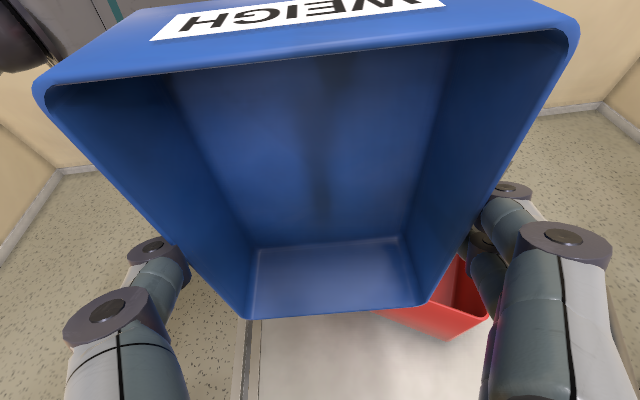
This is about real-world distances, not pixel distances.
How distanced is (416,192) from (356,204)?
37 mm

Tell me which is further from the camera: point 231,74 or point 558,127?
point 558,127

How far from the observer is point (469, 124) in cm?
9.6

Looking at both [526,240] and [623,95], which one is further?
[623,95]

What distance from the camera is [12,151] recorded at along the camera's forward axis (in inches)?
50.81

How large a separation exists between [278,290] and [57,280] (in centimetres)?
145.4

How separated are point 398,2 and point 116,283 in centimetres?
138.8

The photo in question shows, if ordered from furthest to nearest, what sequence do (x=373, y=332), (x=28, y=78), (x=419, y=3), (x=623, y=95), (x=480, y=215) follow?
(x=623, y=95)
(x=28, y=78)
(x=373, y=332)
(x=480, y=215)
(x=419, y=3)

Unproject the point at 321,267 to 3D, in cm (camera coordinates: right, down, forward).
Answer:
(0.1, 4.9, 19.3)

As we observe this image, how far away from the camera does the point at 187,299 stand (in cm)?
102.1

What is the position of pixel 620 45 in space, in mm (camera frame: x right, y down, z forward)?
(1371, -705, 1209)

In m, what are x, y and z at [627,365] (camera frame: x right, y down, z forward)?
(0.052, 0.028, 0.045)

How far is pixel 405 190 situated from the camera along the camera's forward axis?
0.17 meters

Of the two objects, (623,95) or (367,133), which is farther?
(623,95)

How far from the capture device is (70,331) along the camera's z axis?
0.223 feet

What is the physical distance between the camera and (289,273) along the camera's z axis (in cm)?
19.2

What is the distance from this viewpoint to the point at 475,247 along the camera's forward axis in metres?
0.10

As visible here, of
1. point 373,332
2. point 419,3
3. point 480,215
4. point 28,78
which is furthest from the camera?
point 28,78

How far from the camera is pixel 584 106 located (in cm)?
145.1

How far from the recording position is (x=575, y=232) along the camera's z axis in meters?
0.07

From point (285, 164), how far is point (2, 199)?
1.81 m

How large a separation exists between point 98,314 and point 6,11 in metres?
0.32

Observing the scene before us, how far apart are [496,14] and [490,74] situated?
31mm
